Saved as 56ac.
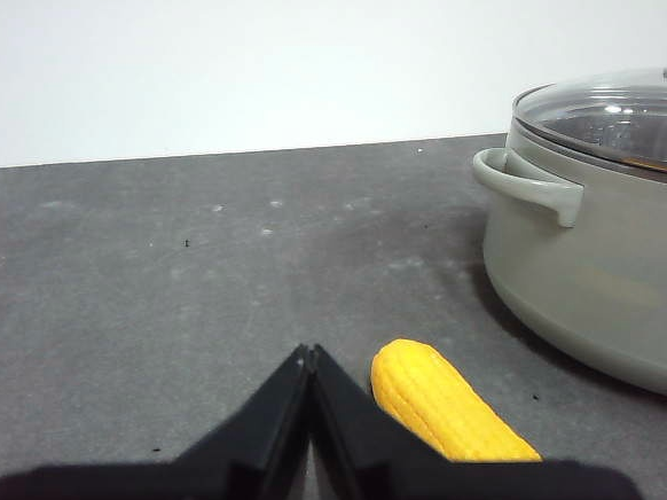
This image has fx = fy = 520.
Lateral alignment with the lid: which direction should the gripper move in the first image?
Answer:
right
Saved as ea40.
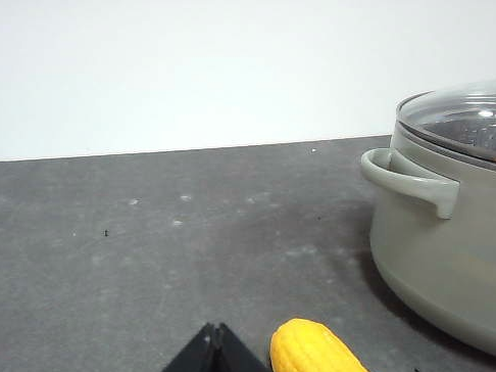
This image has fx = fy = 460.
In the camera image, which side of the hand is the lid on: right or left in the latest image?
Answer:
right
